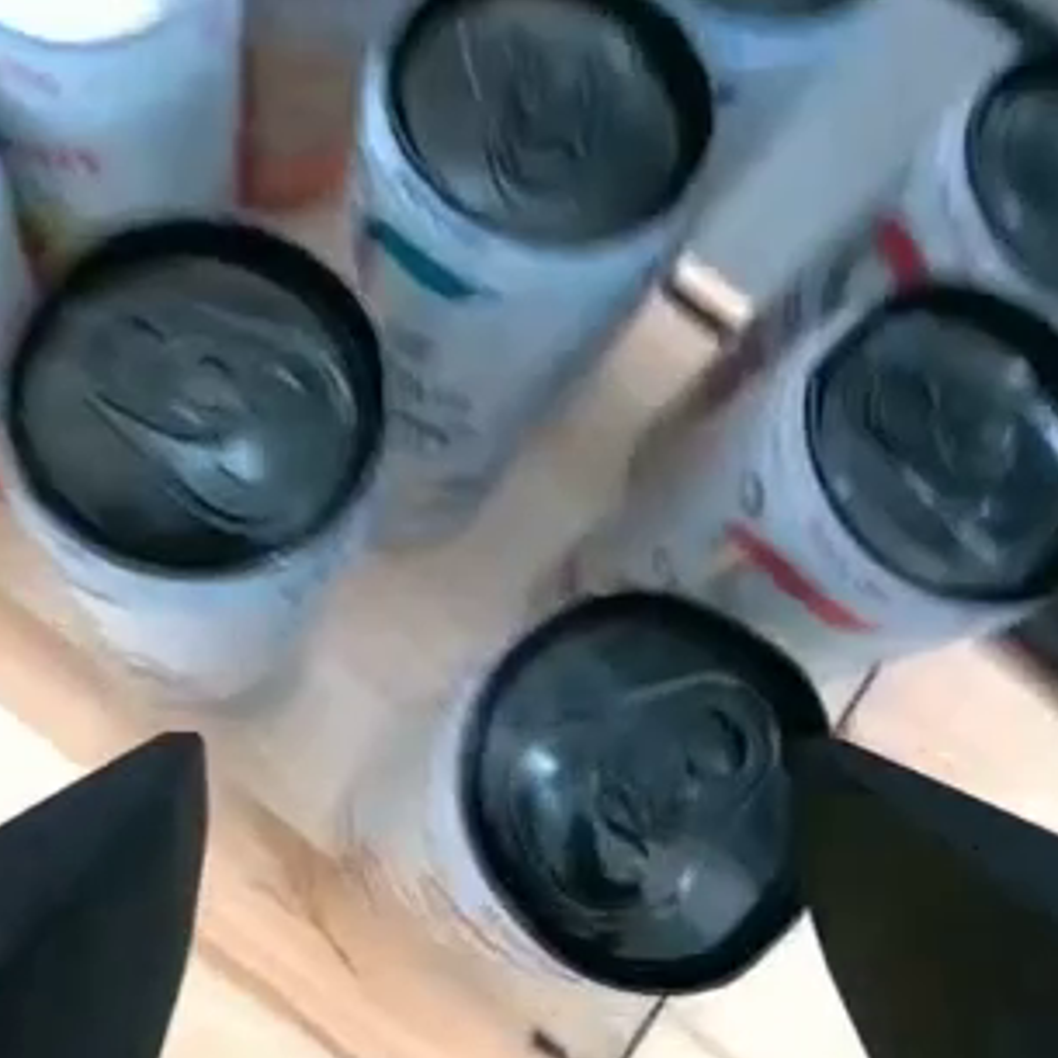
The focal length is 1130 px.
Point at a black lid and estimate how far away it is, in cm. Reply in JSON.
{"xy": [643, 709], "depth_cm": 15.5}
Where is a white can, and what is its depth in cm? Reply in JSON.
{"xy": [88, 50], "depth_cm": 20.0}
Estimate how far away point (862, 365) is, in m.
0.173
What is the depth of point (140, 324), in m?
0.152
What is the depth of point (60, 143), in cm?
21.4
